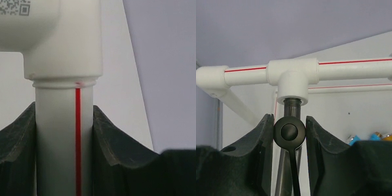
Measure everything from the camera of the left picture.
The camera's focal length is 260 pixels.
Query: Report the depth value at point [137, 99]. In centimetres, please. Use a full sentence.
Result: As far as I can tell, point [137, 99] is 71.4 cm from the camera.
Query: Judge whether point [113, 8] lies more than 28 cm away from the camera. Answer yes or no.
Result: Yes.
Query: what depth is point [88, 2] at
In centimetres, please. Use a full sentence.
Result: From the viewpoint of this photo, point [88, 2] is 9.9 cm away.
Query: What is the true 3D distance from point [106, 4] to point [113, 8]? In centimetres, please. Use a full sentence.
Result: In the real scene, point [106, 4] and point [113, 8] are separated by 2.3 cm, point to point.
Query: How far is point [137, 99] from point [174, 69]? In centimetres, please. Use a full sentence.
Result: Taking depth into account, point [137, 99] and point [174, 69] are 13.4 cm apart.
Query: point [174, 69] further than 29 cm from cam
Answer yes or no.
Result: Yes.
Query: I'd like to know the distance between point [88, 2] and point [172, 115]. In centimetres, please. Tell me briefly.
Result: As the crow flies, point [88, 2] to point [172, 115] is 61.9 cm.
